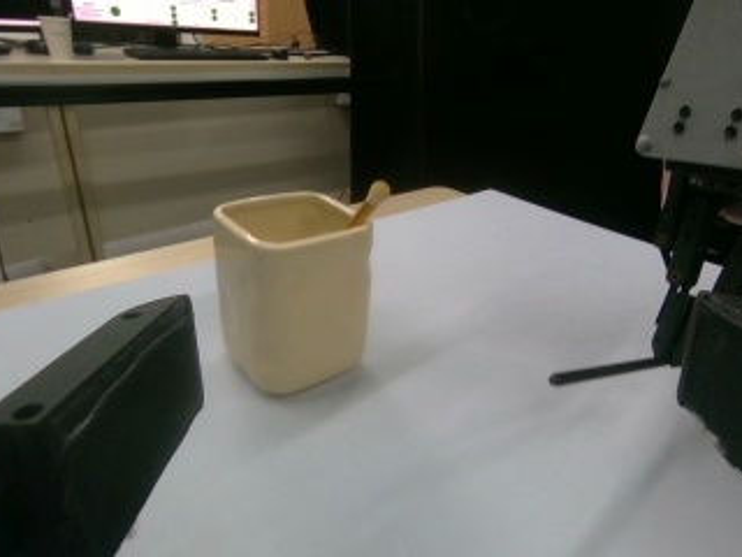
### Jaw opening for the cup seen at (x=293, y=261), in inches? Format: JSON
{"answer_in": 3.8}

